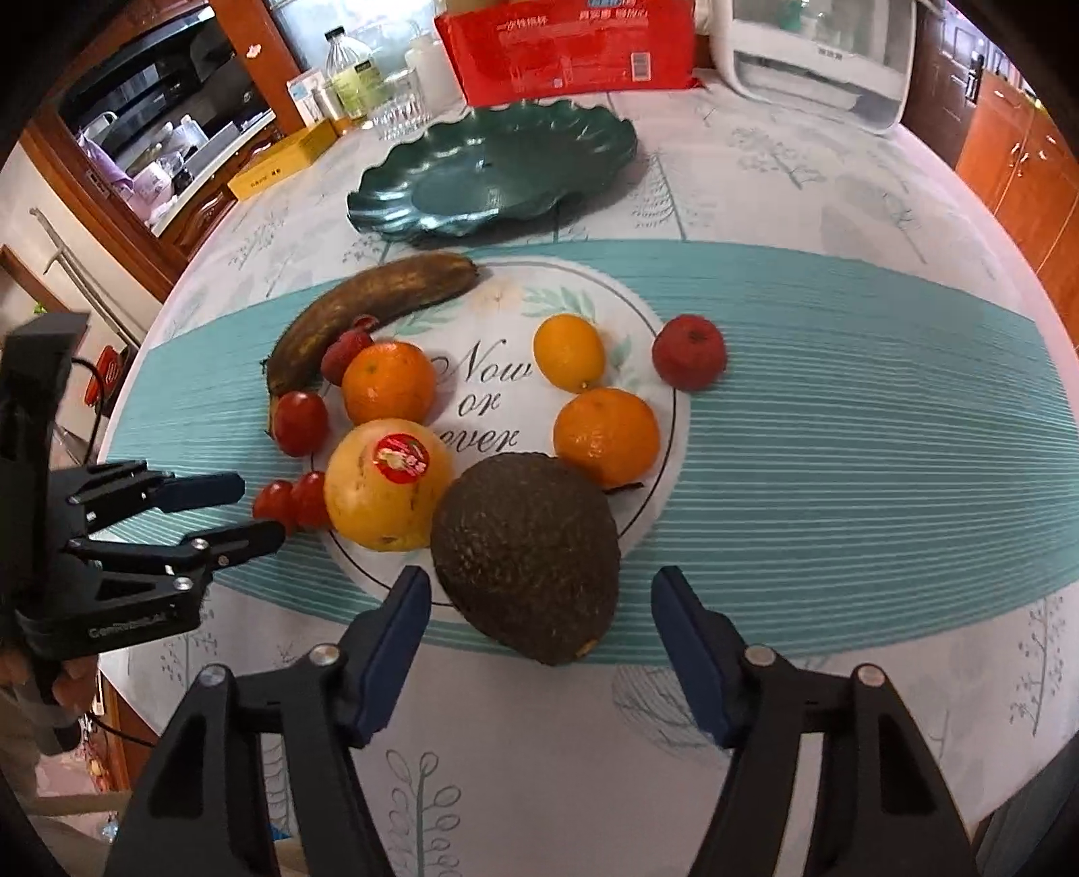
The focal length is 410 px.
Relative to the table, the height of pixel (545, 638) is 4 centimeters.
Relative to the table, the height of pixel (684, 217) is 0 centimeters.
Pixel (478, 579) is 5 centimeters above the table.
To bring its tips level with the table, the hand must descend 3 centimeters.
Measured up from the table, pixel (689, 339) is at 3 centimeters.
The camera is 16 centimeters above the table.
